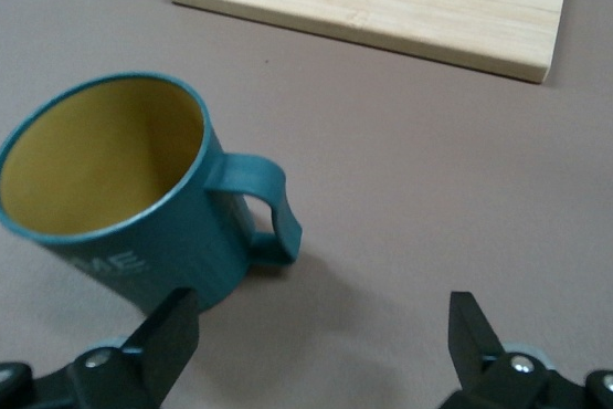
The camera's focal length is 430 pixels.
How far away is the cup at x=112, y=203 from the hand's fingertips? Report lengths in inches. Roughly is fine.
5
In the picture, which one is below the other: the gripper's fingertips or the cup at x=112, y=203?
the gripper's fingertips
